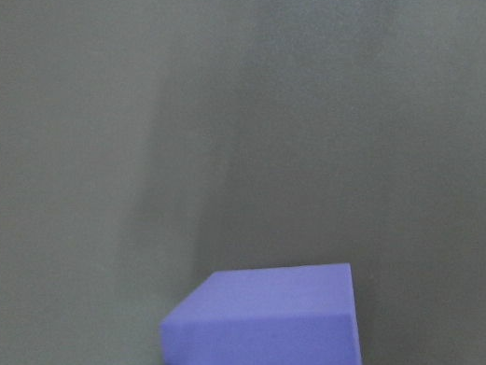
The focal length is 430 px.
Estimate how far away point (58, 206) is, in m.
0.185
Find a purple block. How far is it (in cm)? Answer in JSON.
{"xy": [283, 315], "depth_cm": 12.1}
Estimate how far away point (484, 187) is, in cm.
19.1
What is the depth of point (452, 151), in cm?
19.1
